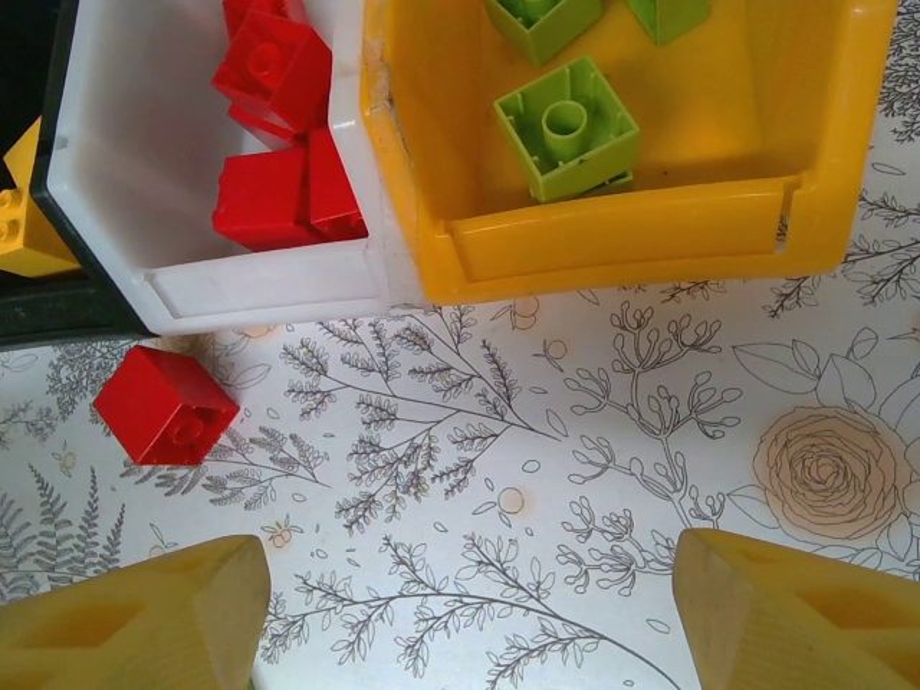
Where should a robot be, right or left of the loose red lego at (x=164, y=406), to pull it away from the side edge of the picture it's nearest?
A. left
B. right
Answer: B. right
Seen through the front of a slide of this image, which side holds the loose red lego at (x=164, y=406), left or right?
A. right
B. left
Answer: B. left
